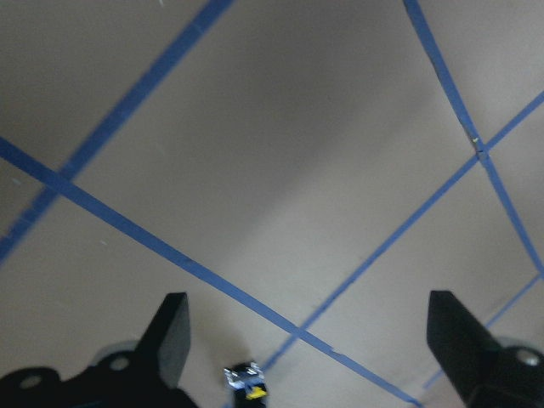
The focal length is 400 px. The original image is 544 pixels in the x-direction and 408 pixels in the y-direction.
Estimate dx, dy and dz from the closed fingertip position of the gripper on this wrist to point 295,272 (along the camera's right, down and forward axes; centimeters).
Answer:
(0.2, 2.0, 17.7)

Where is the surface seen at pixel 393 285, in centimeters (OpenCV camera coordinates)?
(11.3, 8.2, 39.3)

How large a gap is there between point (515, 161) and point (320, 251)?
211mm

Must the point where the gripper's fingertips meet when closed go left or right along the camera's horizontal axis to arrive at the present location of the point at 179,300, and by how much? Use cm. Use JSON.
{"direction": "left", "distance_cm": 4.5}

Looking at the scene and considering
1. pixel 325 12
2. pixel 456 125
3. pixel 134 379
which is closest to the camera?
pixel 134 379

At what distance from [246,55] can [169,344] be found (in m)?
0.177

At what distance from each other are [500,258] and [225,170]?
1.121 feet

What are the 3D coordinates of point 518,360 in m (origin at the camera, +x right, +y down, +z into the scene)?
(0.059, 0.039, 0.097)

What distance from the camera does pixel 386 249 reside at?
365 mm

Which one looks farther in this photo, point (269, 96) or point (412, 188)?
point (412, 188)

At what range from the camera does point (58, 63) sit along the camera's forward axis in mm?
204

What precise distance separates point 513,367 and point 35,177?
0.242 metres

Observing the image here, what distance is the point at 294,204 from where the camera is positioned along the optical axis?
0.303 m

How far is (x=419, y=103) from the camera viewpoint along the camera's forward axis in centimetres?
30.2

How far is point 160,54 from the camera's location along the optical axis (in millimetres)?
221

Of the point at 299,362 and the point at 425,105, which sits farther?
the point at 299,362

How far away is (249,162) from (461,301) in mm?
323

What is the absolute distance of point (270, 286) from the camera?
33.3 cm

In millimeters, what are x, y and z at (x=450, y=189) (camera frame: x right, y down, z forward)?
(156, -12, 360)

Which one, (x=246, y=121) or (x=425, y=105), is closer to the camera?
(x=246, y=121)

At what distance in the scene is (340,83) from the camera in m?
0.270

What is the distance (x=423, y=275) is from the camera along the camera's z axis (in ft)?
1.325

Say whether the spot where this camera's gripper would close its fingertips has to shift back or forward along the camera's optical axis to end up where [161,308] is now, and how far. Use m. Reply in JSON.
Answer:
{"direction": "back", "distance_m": 0.029}

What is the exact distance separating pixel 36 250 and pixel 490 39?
35.2 cm

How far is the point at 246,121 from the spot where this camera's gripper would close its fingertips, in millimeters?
138

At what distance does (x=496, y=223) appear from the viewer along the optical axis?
41.0cm

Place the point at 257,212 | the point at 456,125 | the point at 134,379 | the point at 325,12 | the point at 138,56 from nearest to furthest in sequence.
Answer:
the point at 134,379, the point at 138,56, the point at 325,12, the point at 257,212, the point at 456,125
